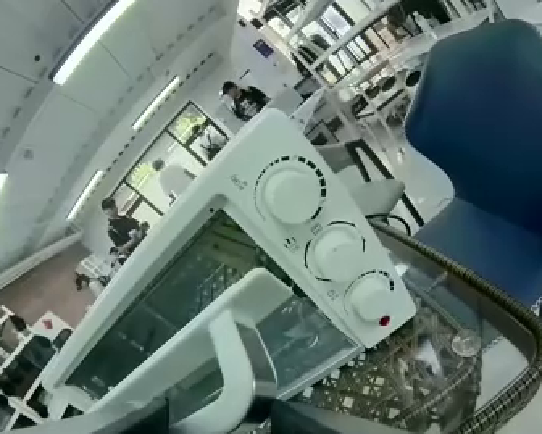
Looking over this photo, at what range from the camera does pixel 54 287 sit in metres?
3.239

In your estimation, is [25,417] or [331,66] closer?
[25,417]

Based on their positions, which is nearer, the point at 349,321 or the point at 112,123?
the point at 349,321

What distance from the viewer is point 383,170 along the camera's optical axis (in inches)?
40.34

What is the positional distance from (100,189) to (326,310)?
5432 mm

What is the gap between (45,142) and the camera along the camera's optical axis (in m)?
2.467

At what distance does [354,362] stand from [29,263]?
5111mm

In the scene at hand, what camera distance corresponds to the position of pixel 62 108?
7.835 feet

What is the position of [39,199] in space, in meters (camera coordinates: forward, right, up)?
(3.028, -3.772, 0.546)

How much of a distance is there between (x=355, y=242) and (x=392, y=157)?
2.385m

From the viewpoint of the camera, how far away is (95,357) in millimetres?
219

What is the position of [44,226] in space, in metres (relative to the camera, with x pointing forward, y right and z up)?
(3.333, -4.089, 0.072)

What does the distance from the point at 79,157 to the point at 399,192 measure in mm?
4628

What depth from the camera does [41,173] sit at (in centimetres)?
272.0

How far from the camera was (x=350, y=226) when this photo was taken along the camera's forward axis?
0.648 feet

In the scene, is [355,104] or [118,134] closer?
[355,104]

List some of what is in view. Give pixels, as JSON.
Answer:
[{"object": "white door handle", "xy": [239, 336]}]

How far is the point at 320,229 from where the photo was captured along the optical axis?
0.636 feet
